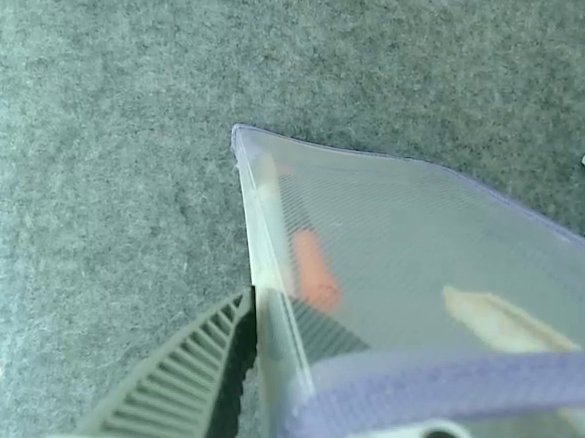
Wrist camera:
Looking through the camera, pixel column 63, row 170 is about 24.9 cm away.
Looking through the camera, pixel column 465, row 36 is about 29.5 cm away.
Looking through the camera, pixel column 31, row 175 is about 24.6 cm away.
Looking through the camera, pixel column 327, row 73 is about 27.8 cm away.
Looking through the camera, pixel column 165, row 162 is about 25.9 cm away.
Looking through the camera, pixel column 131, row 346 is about 25.1 cm away.
